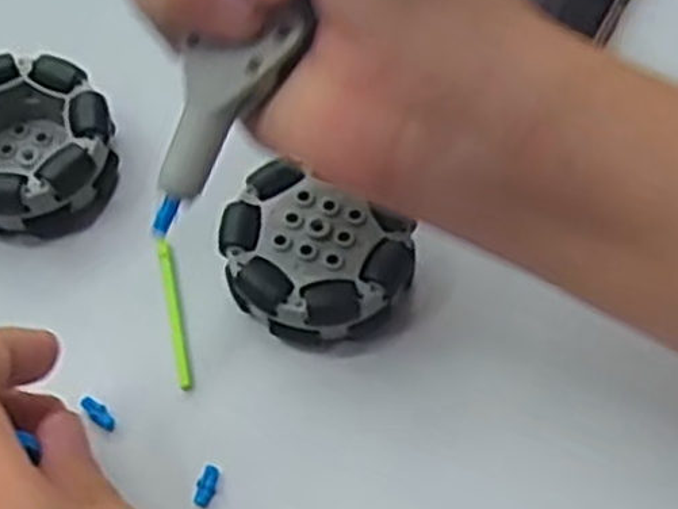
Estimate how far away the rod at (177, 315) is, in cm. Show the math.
Opposite edges: (163, 238), (187, 393)
Physical size: about 5.1 cm
Size in pixels = sqrt((187 - 163)^2 + (393 - 238)^2) = 157 px
Focal length: about 970 px
Distance = focal length * physical size / size in pixels = 970 * 5.1 / 157 = 31.5 cm
